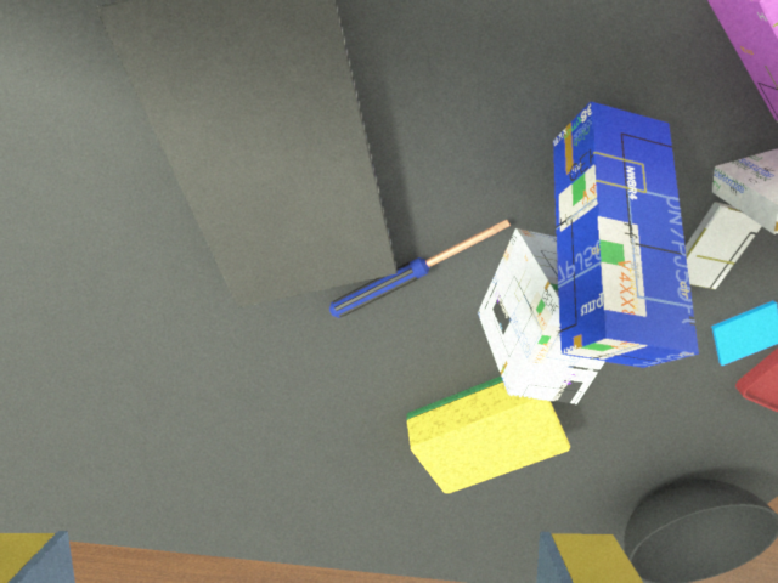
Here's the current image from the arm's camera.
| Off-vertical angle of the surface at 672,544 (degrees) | 42 degrees |
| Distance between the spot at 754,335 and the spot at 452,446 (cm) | 25.3 centimetres |
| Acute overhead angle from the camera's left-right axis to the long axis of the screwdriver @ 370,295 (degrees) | 29 degrees |
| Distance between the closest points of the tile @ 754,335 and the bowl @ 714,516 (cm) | 13.4 centimetres |
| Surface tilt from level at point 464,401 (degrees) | 88 degrees |
